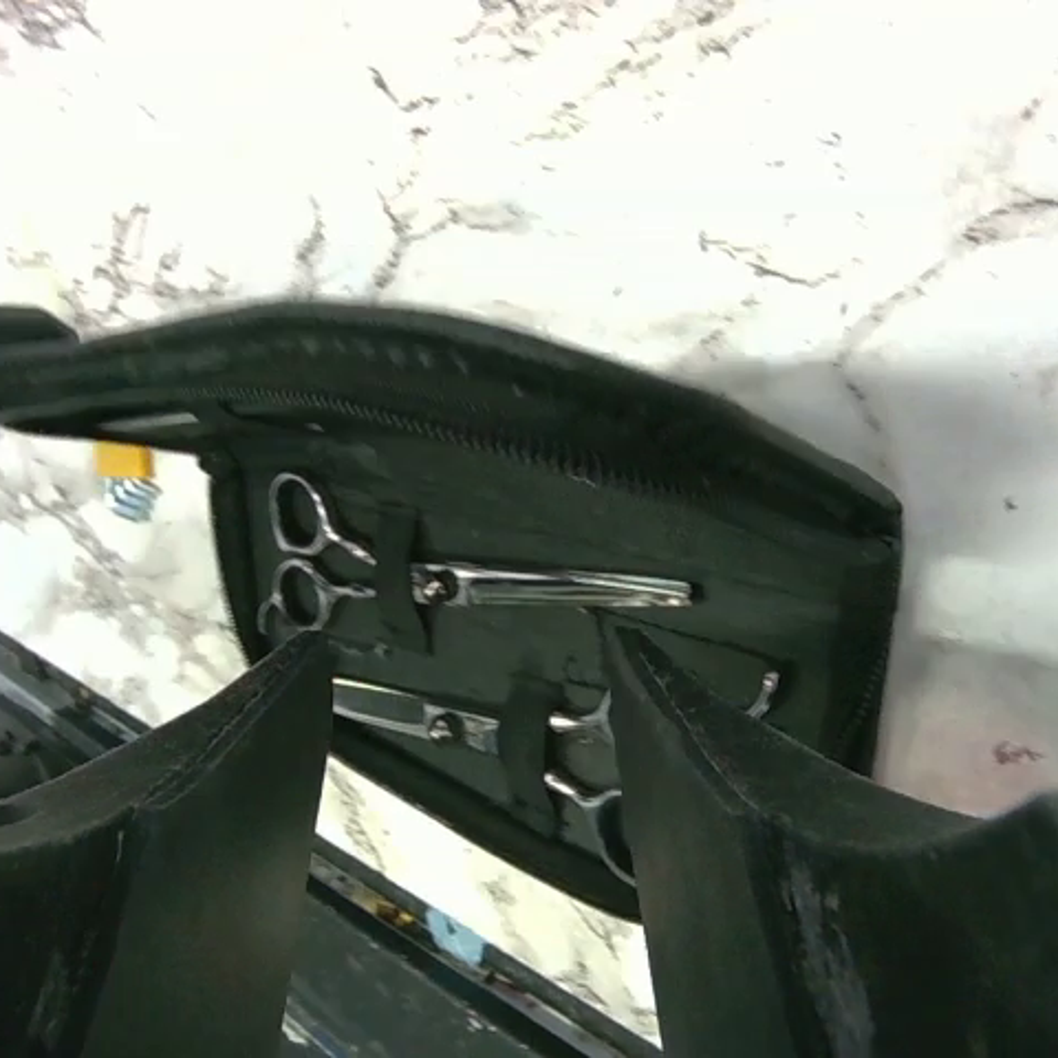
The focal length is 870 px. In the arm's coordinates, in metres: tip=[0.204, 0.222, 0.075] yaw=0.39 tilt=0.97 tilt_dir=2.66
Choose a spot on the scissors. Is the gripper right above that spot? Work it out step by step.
Scissors: pixel (305, 596)
Where the gripper would land: (647, 589)
Error right in the image ≈ -0.128 m
Error up in the image ≈ -0.023 m
Image right, in the arm's axes = (cos(yaw), sin(yaw)) = (cos(0.39), sin(0.39)) = (0.925, 0.380)
Image up, in the arm's axes = (-sin(yaw), cos(yaw)) = (-0.380, 0.925)
Move = error right · image right + error up · image up = -0.128 · (0.925, 0.380) + (-0.023) · (-0.380, 0.925) = (-0.110, -0.070) m
Goal = tip + move = (0.204, 0.222) + (-0.110, -0.070) = (0.094, 0.152) m
Length of the move = √((-0.110)² + (-0.070)²) = 0.130 m
Lined up (within 0.02 m)? 0.130 ≥ 0.02, so no
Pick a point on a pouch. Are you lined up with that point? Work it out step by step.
Pouch: pixel (530, 486)
Where the gripper would land: (647, 589)
Error right in the image ≈ -0.033 m
Error up in the image ≈ 0.020 m
Image right, in the arm's axes = (cos(yaw), sin(yaw)) = (cos(0.39), sin(0.39)) = (0.925, 0.380)
Image up, in the arm's axes = (-sin(yaw), cos(yaw)) = (-0.380, 0.925)
Move = error right · image right + error up · image up = -0.033 · (0.925, 0.380) + 0.020 · (-0.380, 0.925) = (-0.038, 0.006) m
Goal = tip + move = (0.204, 0.222) + (-0.038, 0.006) = (0.166, 0.228) m
Length of the move = √((-0.038)² + 0.006²) = 0.038 m
Lined up (within 0.02 m)? 0.038 ≥ 0.02, so no
